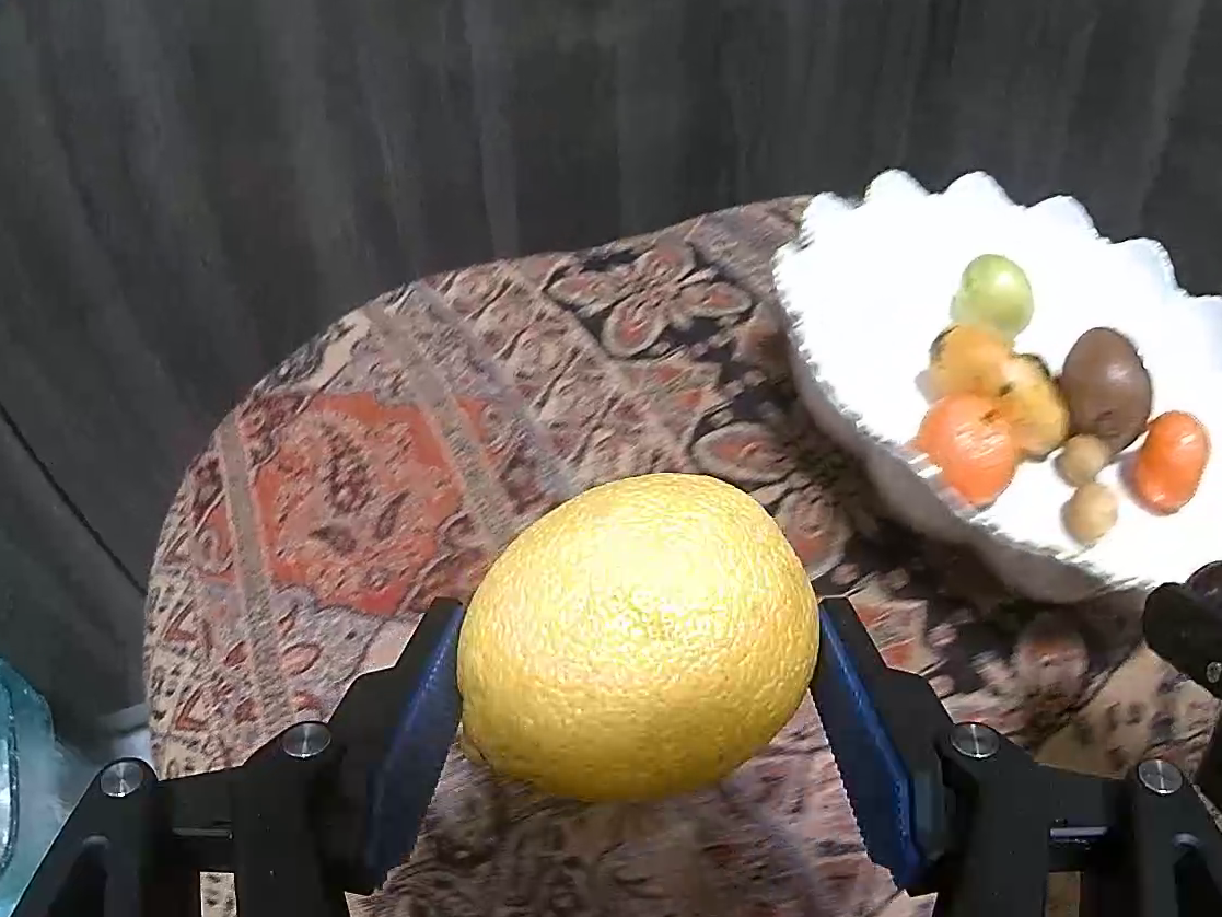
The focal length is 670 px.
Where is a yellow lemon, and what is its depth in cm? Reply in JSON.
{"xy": [637, 638], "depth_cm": 8.8}
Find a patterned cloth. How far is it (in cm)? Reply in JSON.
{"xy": [385, 461], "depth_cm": 28.7}
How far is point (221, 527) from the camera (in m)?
0.256
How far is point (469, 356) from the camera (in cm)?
33.8
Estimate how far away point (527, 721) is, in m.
0.088
